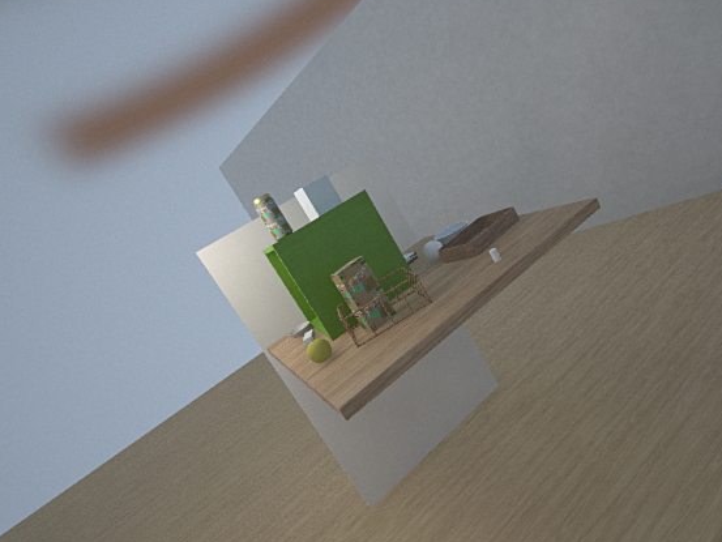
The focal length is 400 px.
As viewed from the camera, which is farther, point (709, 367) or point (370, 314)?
point (709, 367)

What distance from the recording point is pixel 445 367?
6.086 ft

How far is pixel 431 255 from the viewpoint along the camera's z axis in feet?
4.014

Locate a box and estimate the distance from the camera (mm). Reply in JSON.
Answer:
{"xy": [363, 291], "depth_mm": 978}

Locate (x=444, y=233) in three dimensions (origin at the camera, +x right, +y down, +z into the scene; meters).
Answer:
(0.300, -0.136, 1.437)

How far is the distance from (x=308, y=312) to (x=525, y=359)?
1.249 m

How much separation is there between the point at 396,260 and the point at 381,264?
4.6 cm

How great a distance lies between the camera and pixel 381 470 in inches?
67.33

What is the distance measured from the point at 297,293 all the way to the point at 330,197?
1.221 ft

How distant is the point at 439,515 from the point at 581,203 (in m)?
1.197

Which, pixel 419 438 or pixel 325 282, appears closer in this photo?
pixel 325 282

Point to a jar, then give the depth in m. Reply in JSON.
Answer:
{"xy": [272, 217], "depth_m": 1.254}

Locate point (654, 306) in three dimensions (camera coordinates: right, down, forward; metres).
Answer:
(1.382, 0.165, 1.866)

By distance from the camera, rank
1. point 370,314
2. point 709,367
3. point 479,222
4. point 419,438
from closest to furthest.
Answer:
1. point 370,314
2. point 479,222
3. point 709,367
4. point 419,438

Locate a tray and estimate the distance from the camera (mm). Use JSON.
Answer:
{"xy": [475, 230], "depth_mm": 1280}

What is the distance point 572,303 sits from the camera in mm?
2278

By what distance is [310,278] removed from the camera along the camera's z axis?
1074mm

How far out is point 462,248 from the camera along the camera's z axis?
109.8cm

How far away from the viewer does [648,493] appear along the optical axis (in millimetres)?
1140

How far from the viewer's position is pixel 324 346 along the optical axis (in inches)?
37.95
